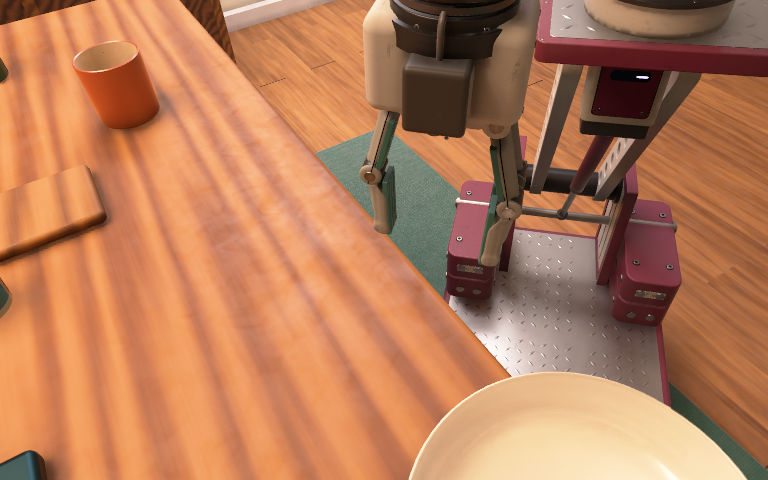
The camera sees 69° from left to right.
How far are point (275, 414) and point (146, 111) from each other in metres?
0.534

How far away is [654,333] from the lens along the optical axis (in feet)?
4.392

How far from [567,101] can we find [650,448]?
0.581 meters

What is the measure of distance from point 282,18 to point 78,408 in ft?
10.182

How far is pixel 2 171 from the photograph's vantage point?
0.763 m

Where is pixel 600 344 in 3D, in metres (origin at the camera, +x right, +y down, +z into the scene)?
(0.514, 0.248, 1.326)

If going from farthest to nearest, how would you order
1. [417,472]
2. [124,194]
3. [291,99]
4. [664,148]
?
[291,99] > [664,148] > [124,194] > [417,472]

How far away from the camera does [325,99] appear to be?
102.36 inches

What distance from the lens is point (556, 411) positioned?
0.449 metres

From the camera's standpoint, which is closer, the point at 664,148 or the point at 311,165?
the point at 311,165

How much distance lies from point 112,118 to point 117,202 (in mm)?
169

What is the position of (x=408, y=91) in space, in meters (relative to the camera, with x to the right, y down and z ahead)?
(0.012, -0.070, 0.264)

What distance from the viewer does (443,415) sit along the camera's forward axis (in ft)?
1.573

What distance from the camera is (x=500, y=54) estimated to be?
0.858 ft

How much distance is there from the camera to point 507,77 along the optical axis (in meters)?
0.269

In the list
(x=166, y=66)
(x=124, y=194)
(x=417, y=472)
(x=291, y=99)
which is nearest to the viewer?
(x=417, y=472)

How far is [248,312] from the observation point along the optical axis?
0.569 meters

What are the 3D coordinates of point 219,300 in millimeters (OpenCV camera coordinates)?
(-172, 63, 582)

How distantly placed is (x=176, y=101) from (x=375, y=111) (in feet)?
5.595

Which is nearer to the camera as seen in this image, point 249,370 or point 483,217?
point 249,370

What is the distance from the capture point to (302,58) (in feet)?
9.477

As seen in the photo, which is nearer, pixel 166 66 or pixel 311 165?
pixel 311 165

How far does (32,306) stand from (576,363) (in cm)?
110.1
